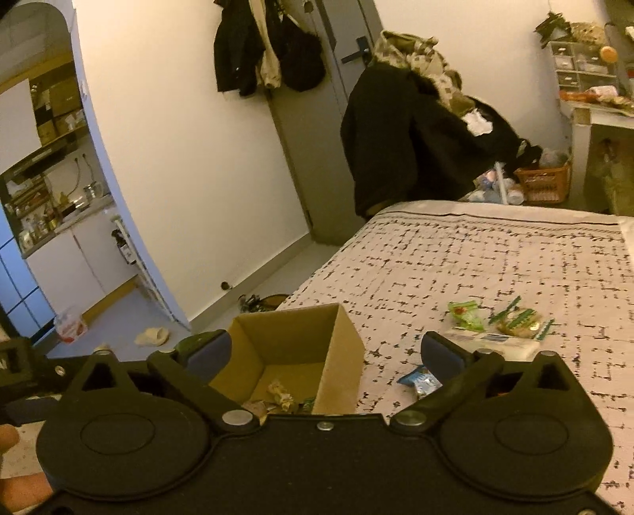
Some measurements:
**Which is closest to the camera between the spot at (151, 167) and the spot at (409, 239)?**
The spot at (409, 239)

**Measure the straight-line distance from the spot at (409, 239) to the spot at (477, 61).**
Approx. 31.6 in

**Need depth of the spot at (184, 218) from the camera.**
Approx. 50.5 in

